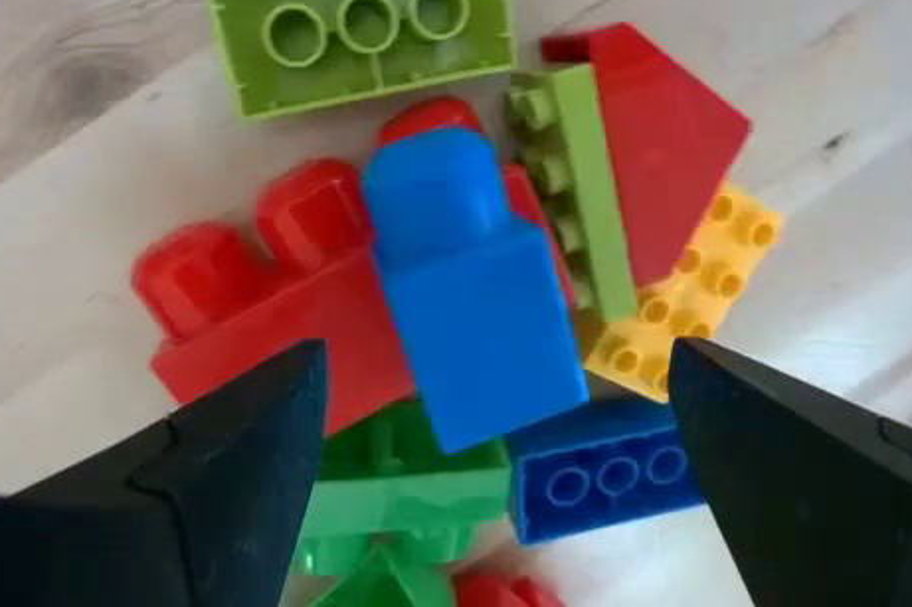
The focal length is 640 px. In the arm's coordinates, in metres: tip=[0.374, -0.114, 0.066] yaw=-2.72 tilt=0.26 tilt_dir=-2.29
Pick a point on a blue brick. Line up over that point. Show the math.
Blue brick: at (467, 291)
Going straight down, the gripper lands at: (485, 338)
Gap right in the image ≈ -0.004 m
Gap up in the image ≈ 0.009 m
Image right, in the arm's axes = (cos(yaw), sin(yaw)) = (cos(-2.72), sin(-2.72)) = (-0.912, -0.409)
Image up, in the arm's axes = (-sin(yaw), cos(yaw)) = (0.409, -0.912)
Move = gap right · image right + gap up · image up = -0.004 · (-0.912, -0.409) + 0.009 · (0.409, -0.912) = (0.007, -0.007) m
Goal = tip + move = (0.374, -0.114) + (0.007, -0.007) = (0.381, -0.121) m
Distance to move = √(0.007² + (-0.007)²) = 0.010 m
Lined up already (within 0.02 m)? 0.010 < 0.02, so yes
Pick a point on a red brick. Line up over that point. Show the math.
Red brick: at (260, 299)
Going straight down, the gripper lands at: (485, 338)
Gap right in the image ≈ -0.044 m
Gap up in the image ≈ 0.000 m
Image right, in the arm's axes = (cos(yaw), sin(yaw)) = (cos(-2.72), sin(-2.72)) = (-0.912, -0.409)
Image up, in the arm's axes = (-sin(yaw), cos(yaw)) = (0.409, -0.912)
Move = gap right · image right + gap up · image up = -0.044 · (-0.912, -0.409) + 0.000 · (0.409, -0.912) = (0.040, 0.018) m
Goal = tip + move = (0.374, -0.114) + (0.040, 0.018) = (0.414, -0.096) m
Distance to move = √(0.040² + 0.018²) = 0.044 m
Lined up already (within 0.02 m)? 0.044 ≥ 0.02, so no
